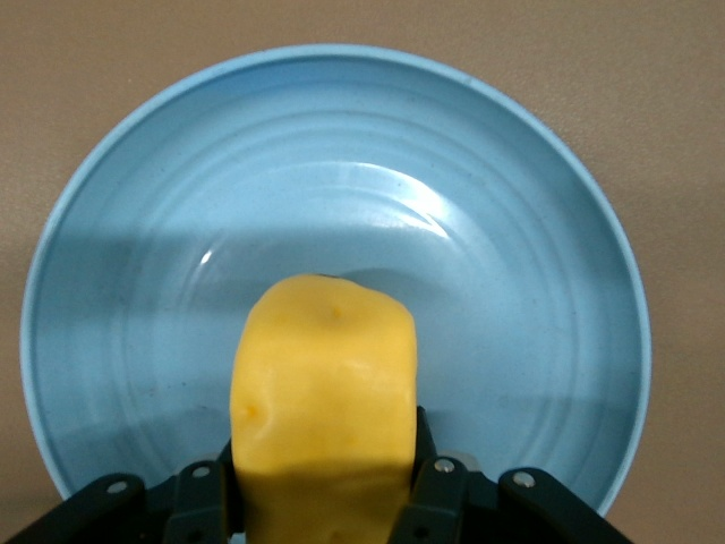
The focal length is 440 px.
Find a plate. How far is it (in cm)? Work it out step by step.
Position in the image: (374, 167)
Endpoints: (32, 265), (641, 283)
Size in pixels = √((641 − 32)² + (283 − 265)²) = 609 px
Physical size ≈ 18.3 cm
Distance from the camera = focal length × physical size ÷ size in pixels = 440 × 18.3 ÷ 609 = 13.2 cm
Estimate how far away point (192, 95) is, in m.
0.127
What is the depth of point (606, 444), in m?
0.140
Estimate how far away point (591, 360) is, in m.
0.144
